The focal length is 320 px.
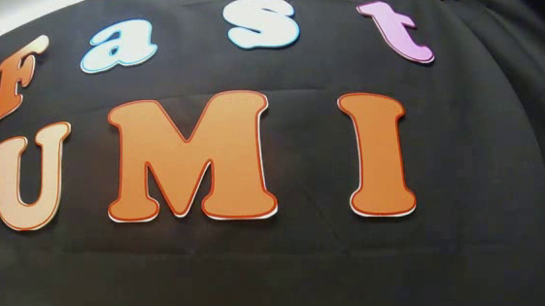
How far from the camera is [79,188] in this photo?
641 mm

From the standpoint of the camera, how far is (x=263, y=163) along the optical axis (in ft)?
2.145

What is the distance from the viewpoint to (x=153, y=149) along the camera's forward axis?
66.7 cm

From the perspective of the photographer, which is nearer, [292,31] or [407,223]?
[407,223]

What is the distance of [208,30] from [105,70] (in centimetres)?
30.7

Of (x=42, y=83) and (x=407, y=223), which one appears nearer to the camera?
(x=407, y=223)

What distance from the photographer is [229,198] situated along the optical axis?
629 millimetres

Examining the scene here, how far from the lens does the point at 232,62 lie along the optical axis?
743mm

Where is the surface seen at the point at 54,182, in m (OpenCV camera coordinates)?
(-0.540, 0.057, 0.646)

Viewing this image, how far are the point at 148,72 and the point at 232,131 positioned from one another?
0.299m

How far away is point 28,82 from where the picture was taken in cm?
77.0

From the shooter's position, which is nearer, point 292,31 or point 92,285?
point 92,285

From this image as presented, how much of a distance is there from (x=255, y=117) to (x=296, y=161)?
0.139 m

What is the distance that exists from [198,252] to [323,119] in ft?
1.386

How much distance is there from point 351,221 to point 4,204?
909mm

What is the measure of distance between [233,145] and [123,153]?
256 mm

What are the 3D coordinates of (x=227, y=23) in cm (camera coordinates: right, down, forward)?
(-8.4, -41.2, 79.9)

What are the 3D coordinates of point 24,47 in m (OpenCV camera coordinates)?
(-0.811, -0.533, 0.833)

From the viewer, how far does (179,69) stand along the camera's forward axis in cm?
74.3

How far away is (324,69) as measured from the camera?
2.401ft

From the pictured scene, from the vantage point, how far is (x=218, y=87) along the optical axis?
28.29 inches
